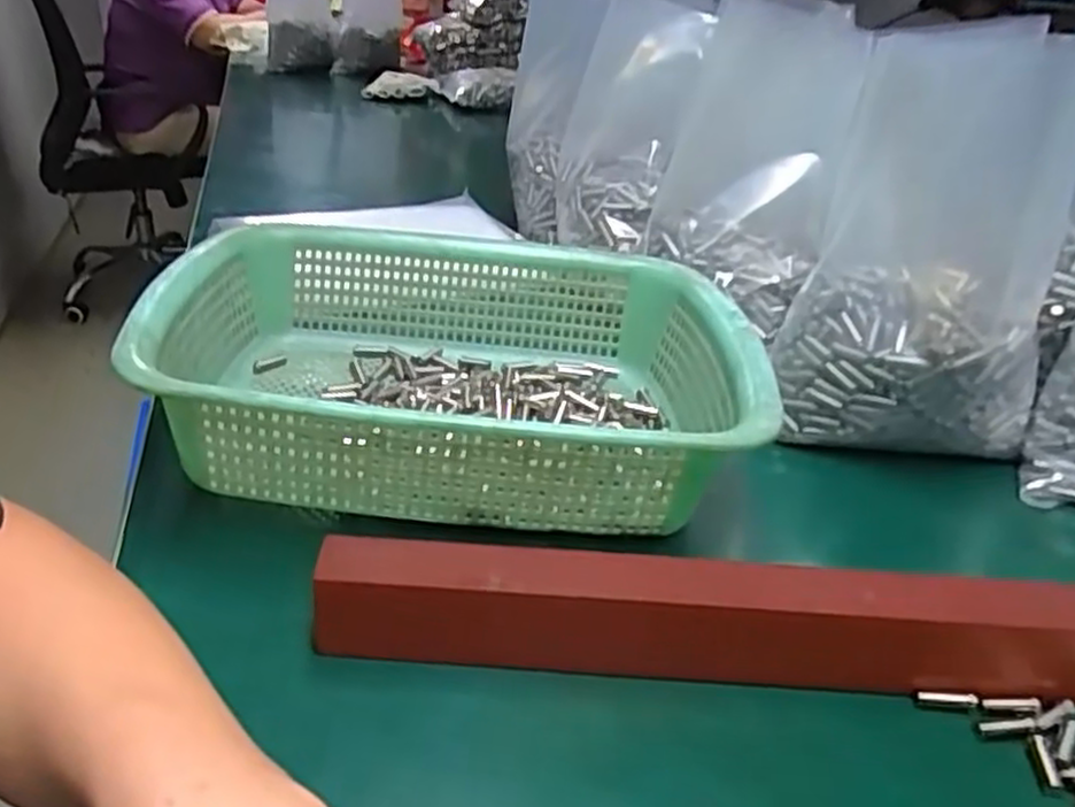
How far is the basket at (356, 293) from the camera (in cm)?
45.0
